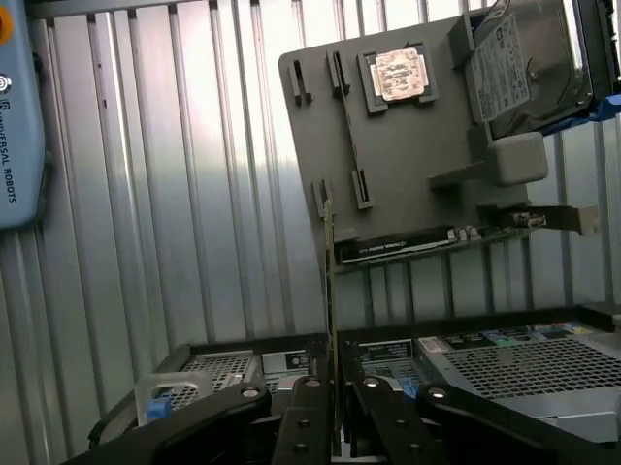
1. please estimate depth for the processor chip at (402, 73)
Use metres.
0.344 metres.
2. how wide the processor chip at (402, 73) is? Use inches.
1.6 inches.
